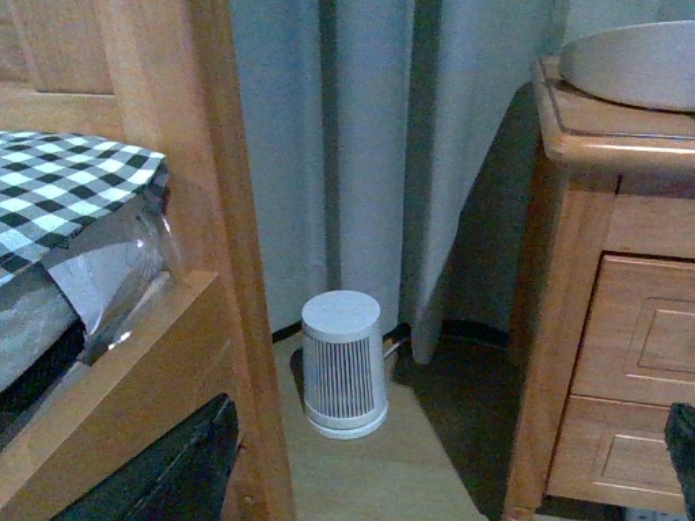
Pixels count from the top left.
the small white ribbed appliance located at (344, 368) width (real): 11.7 centimetres
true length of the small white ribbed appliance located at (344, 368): 22.4 centimetres
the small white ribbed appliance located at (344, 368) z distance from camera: 77.9 centimetres
